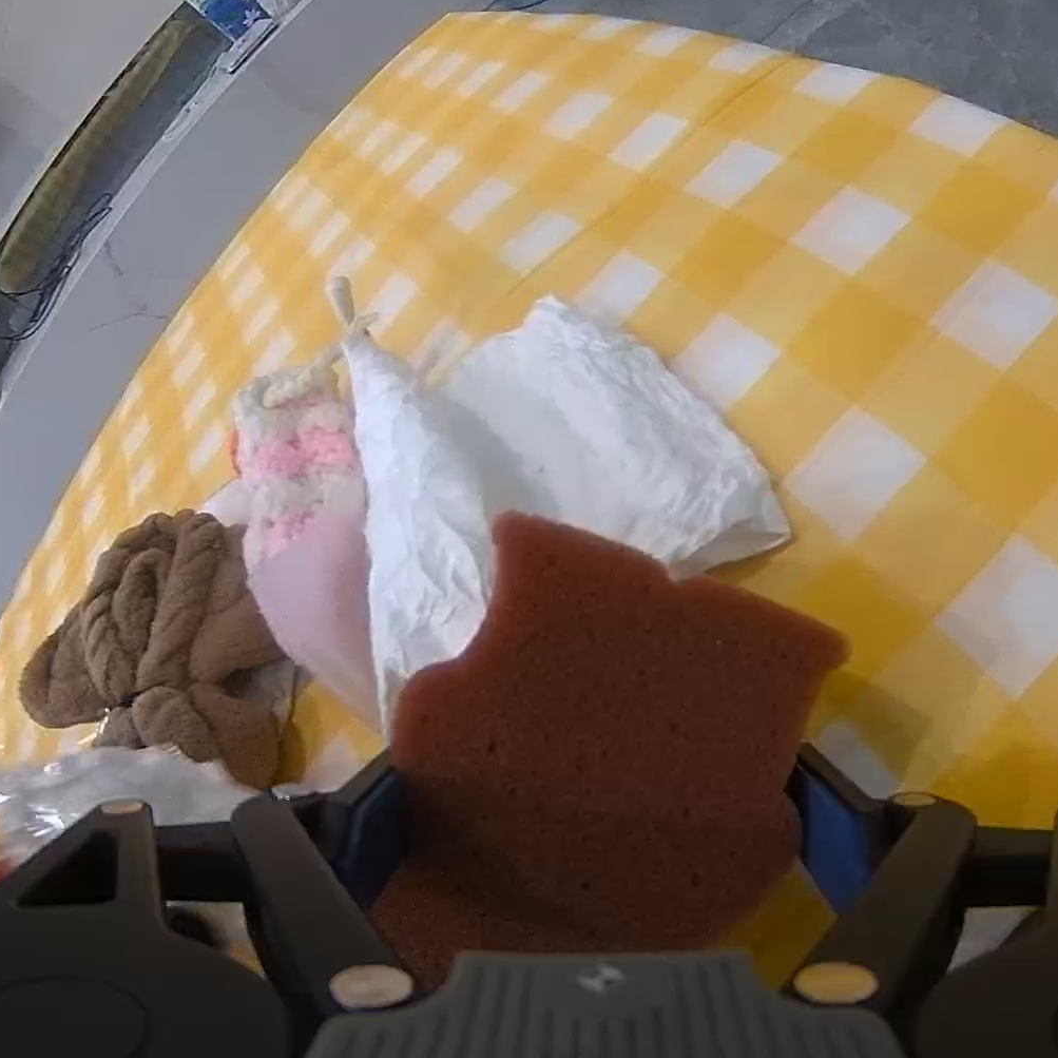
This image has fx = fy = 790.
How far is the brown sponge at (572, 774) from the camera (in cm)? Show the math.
Actual size ≈ 6.4 cm
Edges: (393, 730), (799, 831)
Apparent size = sqrt((799 - 393)^2 + (831 - 730)^2) = 418 px
Distance = focal length * actual size / apparent size = 790 * 6.4 / 418 = 12.1 cm
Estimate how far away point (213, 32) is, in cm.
131.7
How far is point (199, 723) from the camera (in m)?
0.247
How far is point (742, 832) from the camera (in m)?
0.115
